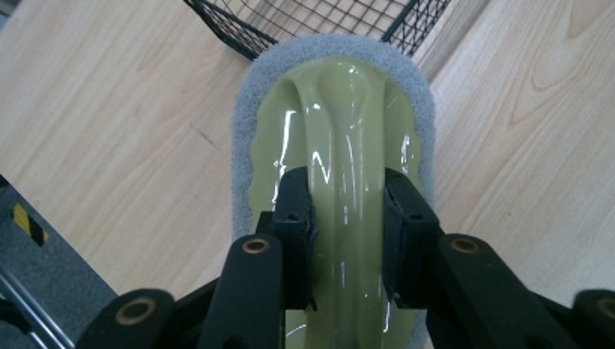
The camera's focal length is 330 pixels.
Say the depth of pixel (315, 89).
3.6 inches

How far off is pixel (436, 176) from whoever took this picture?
8.9 inches

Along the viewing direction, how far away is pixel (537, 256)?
8.1 inches

